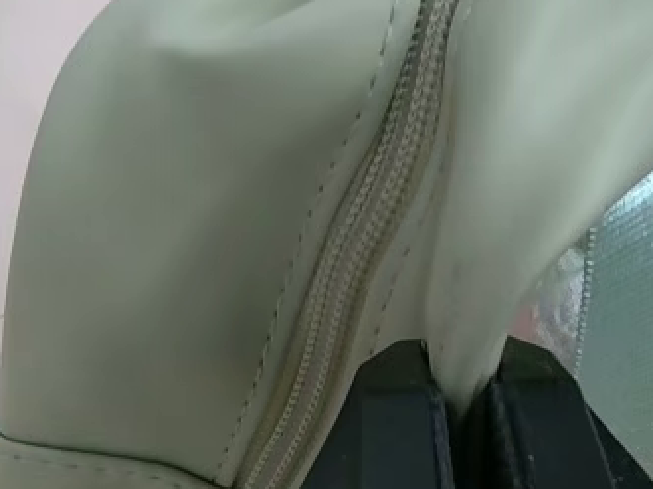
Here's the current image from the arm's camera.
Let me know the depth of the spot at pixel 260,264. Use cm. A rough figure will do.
Maybe 11 cm.

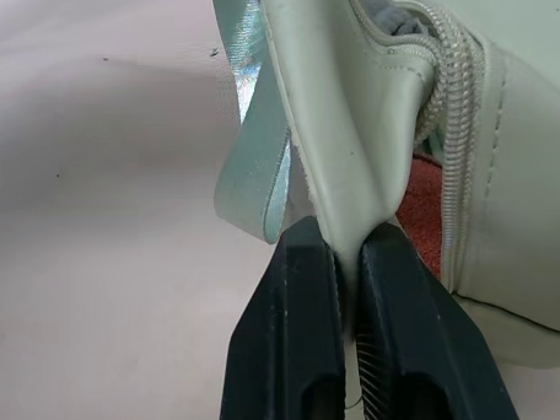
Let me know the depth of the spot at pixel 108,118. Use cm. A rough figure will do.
Maybe 28 cm.

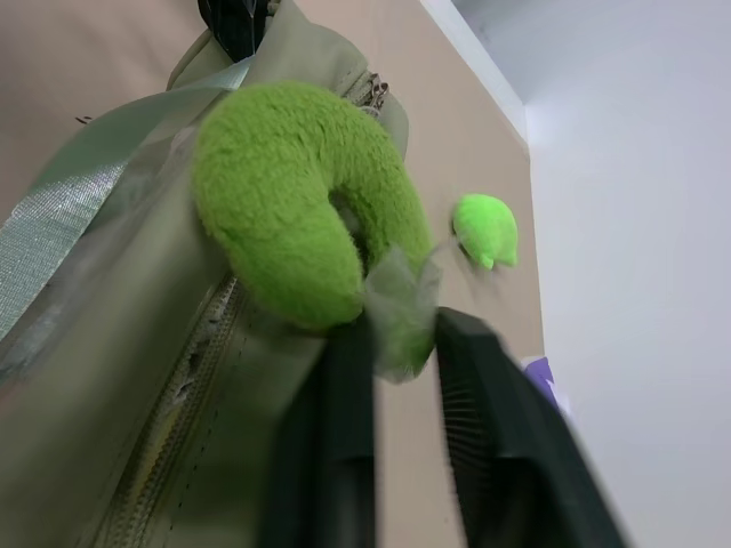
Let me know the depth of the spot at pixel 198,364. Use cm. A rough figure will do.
Maybe 10 cm.

